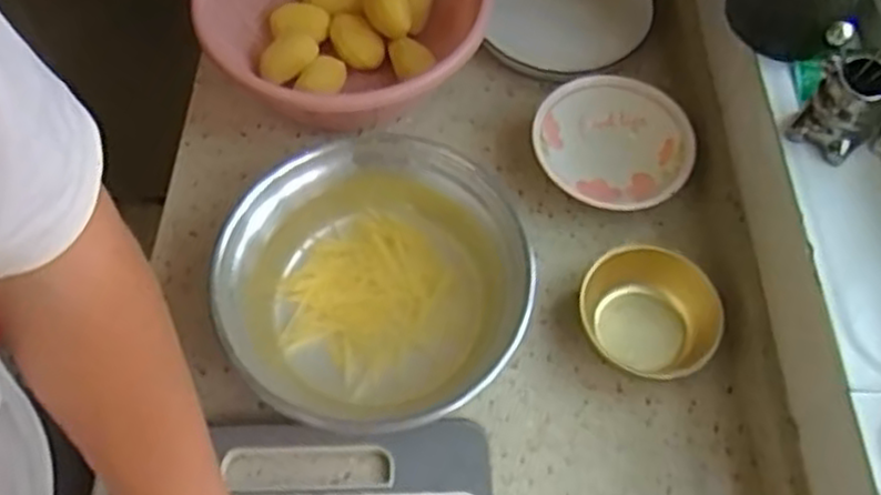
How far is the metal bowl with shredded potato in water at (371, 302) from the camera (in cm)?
66.8
